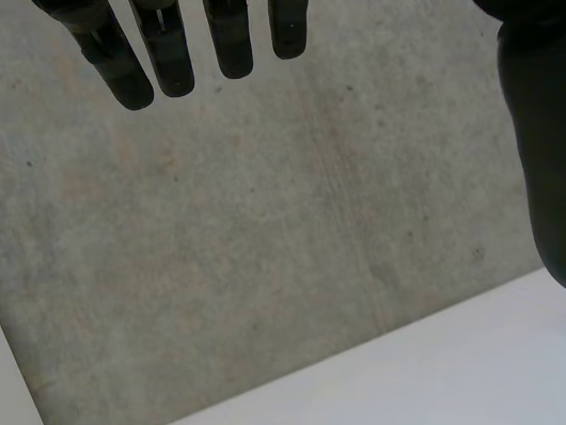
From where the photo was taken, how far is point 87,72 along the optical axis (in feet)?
2.12

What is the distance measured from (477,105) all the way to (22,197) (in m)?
0.76

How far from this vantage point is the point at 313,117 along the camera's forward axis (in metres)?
0.69

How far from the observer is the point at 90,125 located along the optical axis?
25.65 inches

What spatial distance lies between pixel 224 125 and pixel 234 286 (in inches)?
10.35

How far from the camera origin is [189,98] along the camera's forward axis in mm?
667

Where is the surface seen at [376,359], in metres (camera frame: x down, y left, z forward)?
(0.235, -0.150, 0.665)

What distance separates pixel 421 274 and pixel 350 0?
0.48 metres

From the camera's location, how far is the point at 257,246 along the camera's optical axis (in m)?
0.69

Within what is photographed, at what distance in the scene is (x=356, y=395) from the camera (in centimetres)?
60.0

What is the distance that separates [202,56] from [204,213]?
0.25 meters

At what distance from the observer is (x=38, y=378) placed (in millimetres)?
669

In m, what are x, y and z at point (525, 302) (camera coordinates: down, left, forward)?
(0.148, -0.398, 0.667)

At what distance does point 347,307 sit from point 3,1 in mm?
709

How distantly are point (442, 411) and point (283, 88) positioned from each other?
0.52m

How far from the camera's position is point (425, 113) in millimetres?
716

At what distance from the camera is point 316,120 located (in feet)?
2.28

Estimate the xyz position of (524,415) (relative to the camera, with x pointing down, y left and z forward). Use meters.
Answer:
(0.227, -0.270, 0.454)
